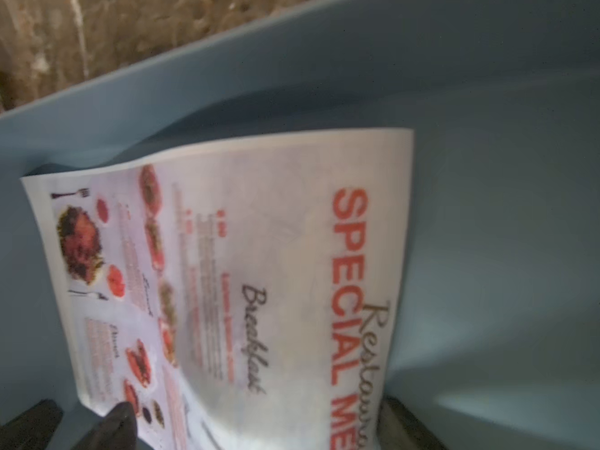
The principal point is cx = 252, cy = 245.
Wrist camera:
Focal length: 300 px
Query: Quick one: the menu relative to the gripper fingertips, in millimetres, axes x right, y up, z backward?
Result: -9, 48, 9
